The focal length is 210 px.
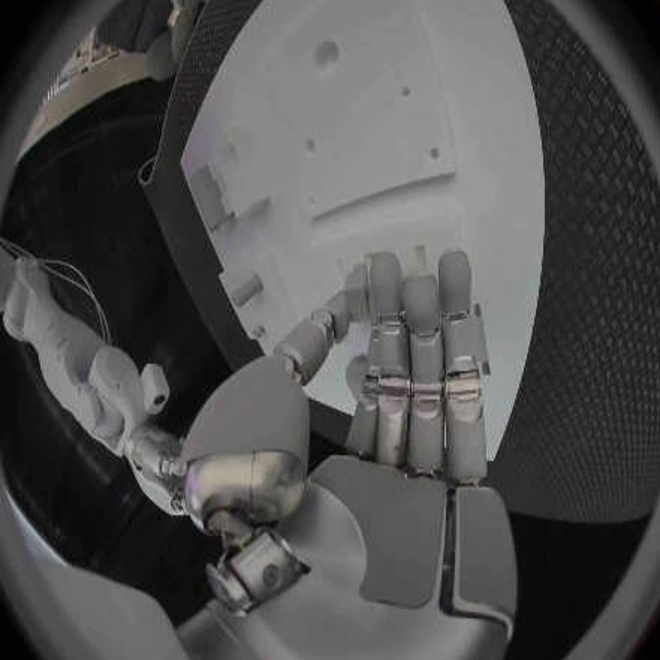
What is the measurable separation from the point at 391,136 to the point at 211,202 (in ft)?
0.65

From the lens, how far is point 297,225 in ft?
0.57

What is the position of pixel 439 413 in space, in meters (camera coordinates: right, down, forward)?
(0.048, 0.029, 0.078)

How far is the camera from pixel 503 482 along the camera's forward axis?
0.18 metres

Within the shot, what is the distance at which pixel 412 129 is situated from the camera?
84 mm

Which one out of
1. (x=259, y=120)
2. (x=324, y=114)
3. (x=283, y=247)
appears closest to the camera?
(x=324, y=114)

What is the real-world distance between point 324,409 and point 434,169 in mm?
336

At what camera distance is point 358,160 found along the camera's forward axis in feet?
0.36

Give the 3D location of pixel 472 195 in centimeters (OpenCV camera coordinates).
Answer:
(7.9, -6.2, 8.9)

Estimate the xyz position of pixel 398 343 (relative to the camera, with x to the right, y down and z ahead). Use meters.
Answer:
(0.033, 0.005, 0.095)

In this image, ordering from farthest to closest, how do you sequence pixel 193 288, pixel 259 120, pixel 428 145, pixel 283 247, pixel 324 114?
pixel 193 288 > pixel 283 247 > pixel 259 120 > pixel 324 114 > pixel 428 145

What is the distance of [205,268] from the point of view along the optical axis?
35.9 centimetres

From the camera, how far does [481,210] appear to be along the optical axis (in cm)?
8.9

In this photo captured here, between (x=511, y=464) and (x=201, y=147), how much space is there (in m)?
0.50

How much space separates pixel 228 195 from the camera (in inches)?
7.35

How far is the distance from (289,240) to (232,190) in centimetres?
7.5

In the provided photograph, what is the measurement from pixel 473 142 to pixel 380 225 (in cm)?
7.0

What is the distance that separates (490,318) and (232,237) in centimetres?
28.8

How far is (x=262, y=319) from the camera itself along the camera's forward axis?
0.913ft

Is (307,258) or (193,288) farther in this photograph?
(193,288)

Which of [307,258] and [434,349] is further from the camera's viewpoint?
[307,258]

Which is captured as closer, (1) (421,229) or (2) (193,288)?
(1) (421,229)

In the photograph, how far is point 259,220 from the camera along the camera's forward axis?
200 millimetres
